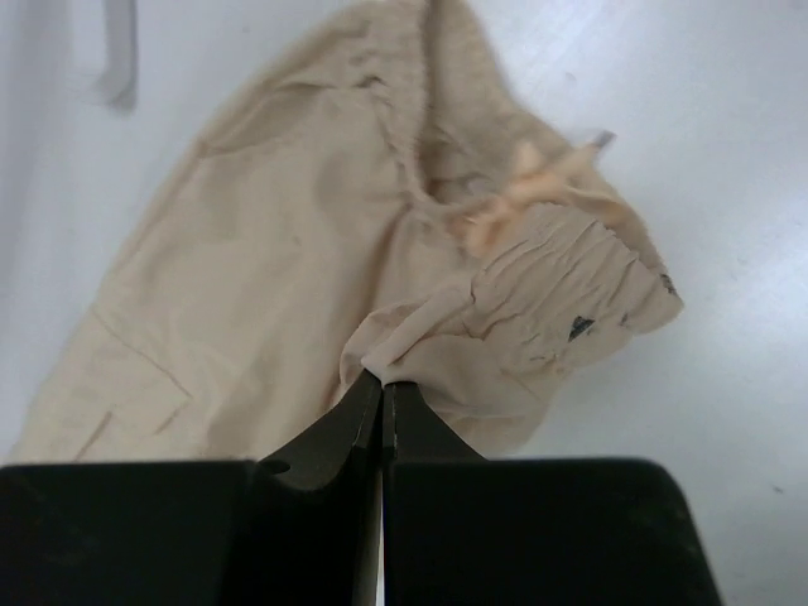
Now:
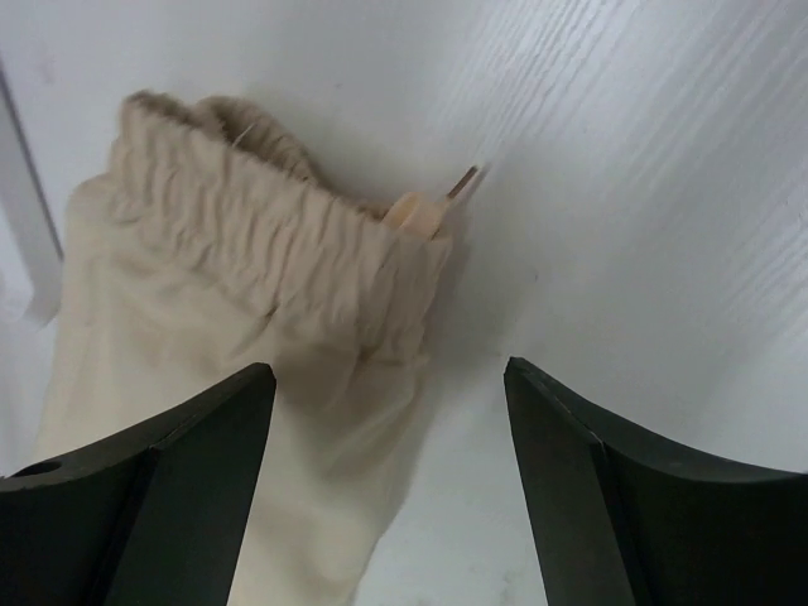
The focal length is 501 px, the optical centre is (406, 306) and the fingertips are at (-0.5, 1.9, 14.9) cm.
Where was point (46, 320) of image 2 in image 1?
[111, 99]
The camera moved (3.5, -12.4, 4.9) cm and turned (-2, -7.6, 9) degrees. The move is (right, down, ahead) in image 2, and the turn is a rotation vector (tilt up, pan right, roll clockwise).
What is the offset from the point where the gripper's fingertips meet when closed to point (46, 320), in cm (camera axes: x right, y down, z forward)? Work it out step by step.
In image 1: (111, 99)
Lens distortion: small
Corrected for the turn = (111, 99) rotated by (2, 7.6, -9) degrees = (164, 135)
Parallax in y = 135 - 320 = -185 px
Pixels from centre = 135 - 306 = -171 px
Depth = (focal length * move down - pixels from centre * move ahead) / parallax = (501 * (-12.4) - (-171) * 4.9) / (-185) = (-6212.4 - (-837.9)) / (-185) = -5374.5 / (-185) = 29.1 cm
Right of the camera: about -21.3 cm
Down from the camera: about 0.8 cm
From the fingertips = (right, down, depth) - fingertips = (-21.3, 0.8, 29.1) - (-0.5, 1.9, 14.9) = (-20.8, -1.1, 14.2) cm
Between the fingers? no
